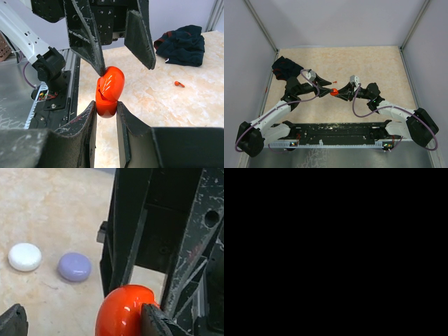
Estimate the true distance between the pale purple disc at pixel (74, 266) and the white disc at pixel (24, 257). I need it in cm. Digits only. Answer: 7.3
Estimate the true distance between the surface at (37, 187) and the surface at (19, 193). I need it in cm. Digits only. Answer: 4.1
Estimate the true distance between the surface at (210, 198) and the surface at (147, 335). I need it in cm. Digits only. Answer: 9.0
Estimate the true distance between the surface at (50, 215) and the surface at (215, 204). I need it in cm. Digits only. Answer: 44.5
What distance separates the white disc at pixel (24, 257) from the camera, in cm? Digits only. Answer: 48.5
checking depth order, the pale purple disc at pixel (74, 266) or the surface at (215, 204) nearer the camera? Answer: surface at (215, 204)
distance camera the surface at (50, 215)
I need it in cm. Digits only. Answer: 59.8
